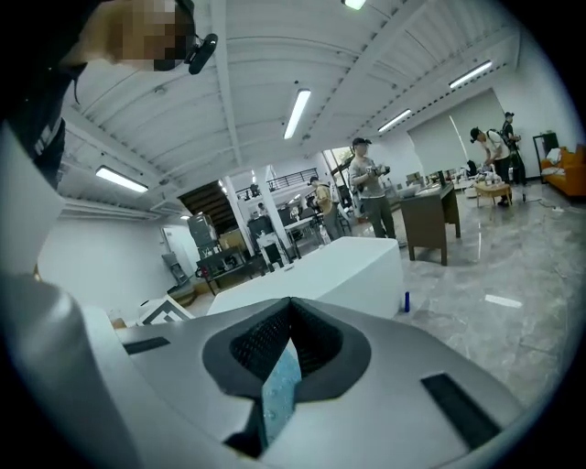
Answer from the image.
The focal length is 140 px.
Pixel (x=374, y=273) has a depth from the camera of seventy-nine centimetres.
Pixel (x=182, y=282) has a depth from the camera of three hundred forty centimetres.
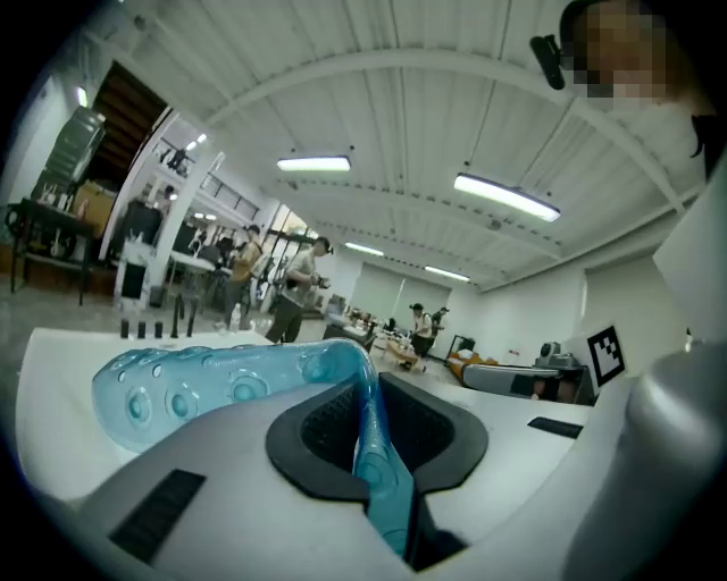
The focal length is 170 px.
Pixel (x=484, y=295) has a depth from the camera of four hundred seventy-four centimetres.
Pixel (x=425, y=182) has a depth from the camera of two hundred ten centimetres.
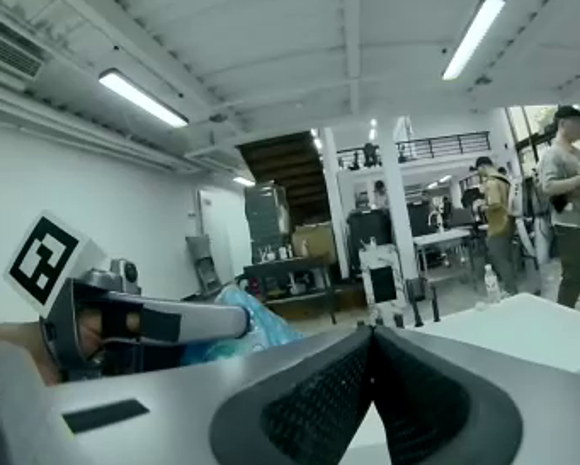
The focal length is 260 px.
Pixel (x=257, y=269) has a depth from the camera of three hundred forty-two centimetres.
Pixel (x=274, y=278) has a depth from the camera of three hundred eighty-four centimetres.
